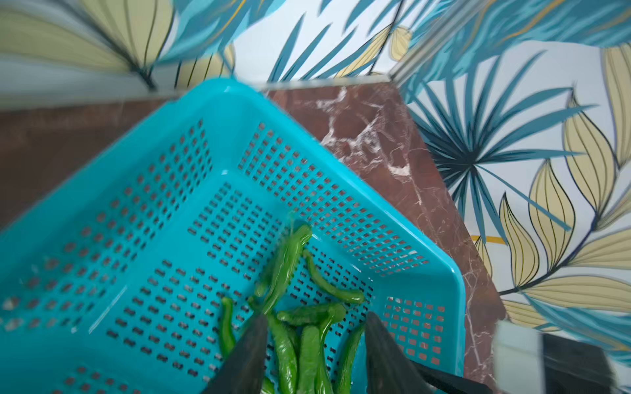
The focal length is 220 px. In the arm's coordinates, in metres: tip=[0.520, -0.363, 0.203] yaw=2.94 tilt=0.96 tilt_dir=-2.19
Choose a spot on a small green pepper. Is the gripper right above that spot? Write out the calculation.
Small green pepper: at (314, 314)
Spot straight below the gripper: (233, 301)
Offset right in the picture ~ 0.091 m
Offset up in the picture ~ -0.014 m
Picture right, in the arm's axes = (cos(yaw), sin(yaw)) = (cos(2.94), sin(2.94)) = (-0.980, 0.200)
Picture up, in the arm's axes = (-sin(yaw), cos(yaw)) = (-0.200, -0.980)
Move = offset right * picture right + offset up * picture up = 0.091 * (-0.980, 0.200) + (-0.014) * (-0.200, -0.980) = (-0.086, 0.032) m
Target = tip + move = (0.520, -0.363) + (-0.086, 0.032) = (0.434, -0.331) m
Length of the move = sqrt((-0.086)**2 + 0.032**2) = 0.092 m
Lined up (within 0.02 m)? 0.092 >= 0.02, so no
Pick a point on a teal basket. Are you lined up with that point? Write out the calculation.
Teal basket: at (156, 234)
Spot straight below the gripper: (233, 301)
Offset right in the picture ~ -0.081 m
Offset up in the picture ~ 0.059 m
Picture right, in the arm's axes = (cos(yaw), sin(yaw)) = (cos(2.94), sin(2.94)) = (-0.980, 0.200)
Picture up, in the arm's axes = (-sin(yaw), cos(yaw)) = (-0.200, -0.980)
Move = offset right * picture right + offset up * picture up = -0.081 * (-0.980, 0.200) + 0.059 * (-0.200, -0.980) = (0.068, -0.074) m
Target = tip + move = (0.520, -0.363) + (0.068, -0.074) = (0.588, -0.437) m
Length of the move = sqrt(0.068**2 + (-0.074)**2) = 0.100 m
Lined up (within 0.02 m)? 0.100 >= 0.02, so no
